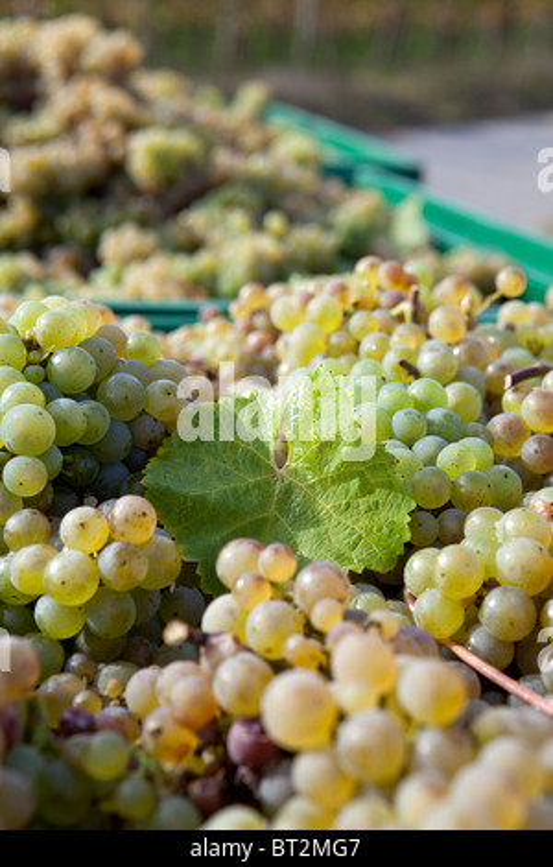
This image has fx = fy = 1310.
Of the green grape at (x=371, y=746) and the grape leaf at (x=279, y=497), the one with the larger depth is the grape leaf.
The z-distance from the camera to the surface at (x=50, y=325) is 340 mm.
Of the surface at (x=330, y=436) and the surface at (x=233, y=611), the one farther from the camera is the surface at (x=330, y=436).
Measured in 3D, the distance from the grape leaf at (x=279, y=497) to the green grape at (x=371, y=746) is 118 mm.
